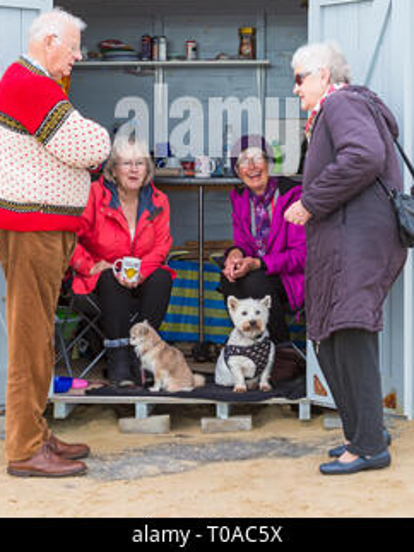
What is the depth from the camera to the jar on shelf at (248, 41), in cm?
737.5
